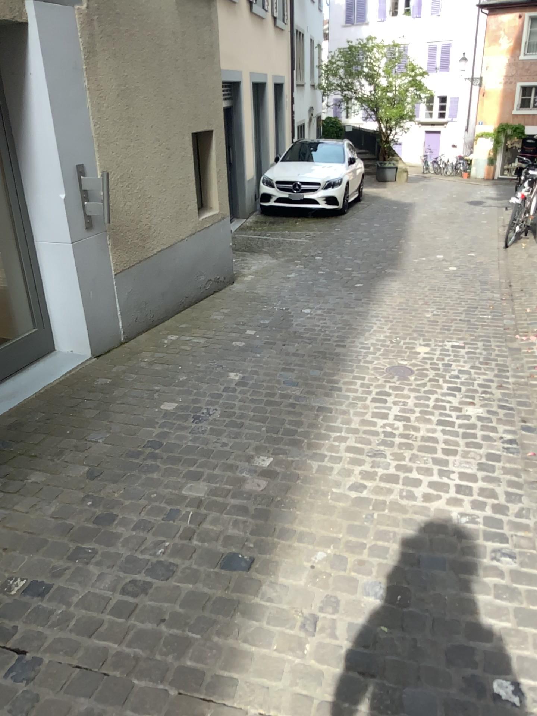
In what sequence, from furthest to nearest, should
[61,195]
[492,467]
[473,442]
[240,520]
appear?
[61,195]
[473,442]
[492,467]
[240,520]

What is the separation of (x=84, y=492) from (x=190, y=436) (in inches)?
26.4

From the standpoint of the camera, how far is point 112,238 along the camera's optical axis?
4191 mm

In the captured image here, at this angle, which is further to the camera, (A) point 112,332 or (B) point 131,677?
(A) point 112,332

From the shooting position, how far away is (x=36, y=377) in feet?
12.5

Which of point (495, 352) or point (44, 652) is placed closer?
point (44, 652)

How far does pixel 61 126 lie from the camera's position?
355 centimetres

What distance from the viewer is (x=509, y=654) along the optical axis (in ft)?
5.98

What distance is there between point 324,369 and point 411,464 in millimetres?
1243

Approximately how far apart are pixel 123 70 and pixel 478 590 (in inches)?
151

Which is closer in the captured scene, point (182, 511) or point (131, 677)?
point (131, 677)

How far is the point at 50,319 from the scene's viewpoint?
4.00 metres

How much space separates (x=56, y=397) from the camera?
11.8 feet

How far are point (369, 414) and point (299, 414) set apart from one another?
0.40 meters

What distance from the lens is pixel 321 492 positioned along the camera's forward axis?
2.66 meters

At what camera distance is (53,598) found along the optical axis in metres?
2.05

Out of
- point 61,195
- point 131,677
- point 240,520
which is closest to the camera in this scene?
point 131,677

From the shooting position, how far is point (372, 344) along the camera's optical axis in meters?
4.41

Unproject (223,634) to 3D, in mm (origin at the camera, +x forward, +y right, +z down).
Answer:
(1903, -140, 915)

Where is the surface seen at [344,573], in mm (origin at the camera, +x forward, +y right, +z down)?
(2164, 280, 816)

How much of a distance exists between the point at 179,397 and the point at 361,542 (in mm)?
1624

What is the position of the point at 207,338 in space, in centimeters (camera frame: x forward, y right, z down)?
(453, -46, -9)

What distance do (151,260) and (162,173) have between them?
2.31 feet
